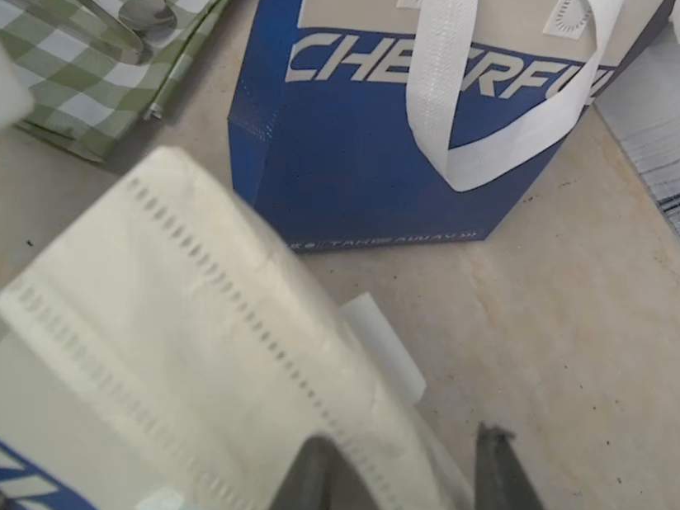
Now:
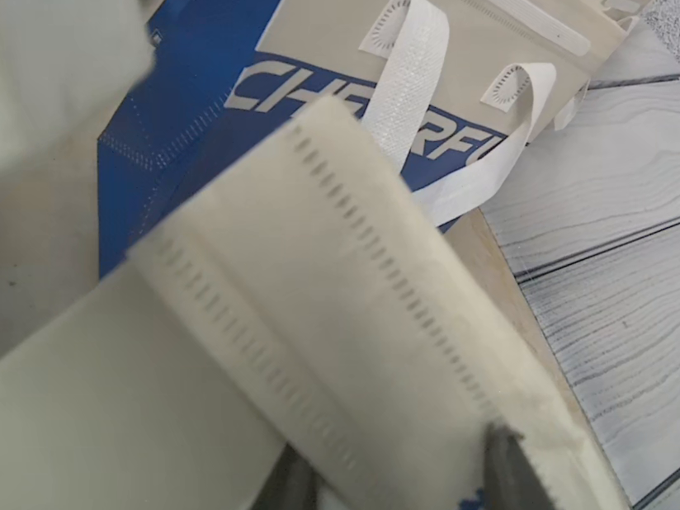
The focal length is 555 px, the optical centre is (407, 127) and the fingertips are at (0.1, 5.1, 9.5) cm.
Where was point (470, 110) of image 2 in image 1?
[535, 44]
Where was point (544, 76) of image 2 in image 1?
out of view
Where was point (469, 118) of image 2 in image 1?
[536, 52]
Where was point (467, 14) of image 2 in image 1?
out of view
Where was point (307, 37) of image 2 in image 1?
[343, 6]
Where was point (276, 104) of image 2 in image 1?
[333, 71]
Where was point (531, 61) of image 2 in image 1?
out of view
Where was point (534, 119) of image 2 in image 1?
[602, 44]
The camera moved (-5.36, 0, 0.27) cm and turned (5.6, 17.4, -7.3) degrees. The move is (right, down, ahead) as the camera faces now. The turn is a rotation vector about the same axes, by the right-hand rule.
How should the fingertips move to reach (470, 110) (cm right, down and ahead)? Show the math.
Same point in image 1: (535, 44)
Lens distortion: small
Corrected for the turn = (535, 44) rotated by (-5.6, -17.4, 7.3) degrees = (370, 106)
Shift in x = 370 - 470 = -100 px
Pixels from centre = 370 - 407 = -37 px
Depth = (focal length * move right - pixels from centre * move ahead) / shift = (555 * (-5.36) - (-37) * 0.27) / (-100) = (-2974.8 - (-9.99)) / (-100) = -2964.81 / (-100) = 29.6 cm
Right of the camera = (x - centre x) * depth / focal length = (470 - 407) * 29.6 / 555 = 3.4 cm
Down from the camera = (y - centre y) * depth / focal length = (110 - 127) * 29.6 / 555 = -0.9 cm
From the fingertips = (right, down, depth) - fingertips = (3.4, -0.9, 29.6) - (0.1, 5.1, 9.5) = (3.3, -6.0, 20.1) cm
Would the fingertips close on that exact spot? no
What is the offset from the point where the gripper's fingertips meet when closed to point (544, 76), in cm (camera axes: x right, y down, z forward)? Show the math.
Same point in image 1: out of view, so can't triangulate
Estimated depth ≈ 29.2 cm
Right of the camera ≈ 7.2 cm
Down from the camera ≈ -2.5 cm
From the fingertips = (right, down, depth) - fingertips = (7.2, -2.5, 29.2) - (0.1, 5.1, 9.5) = (7.1, -7.6, 19.7) cm
Would the fingertips close on that exact spot? no
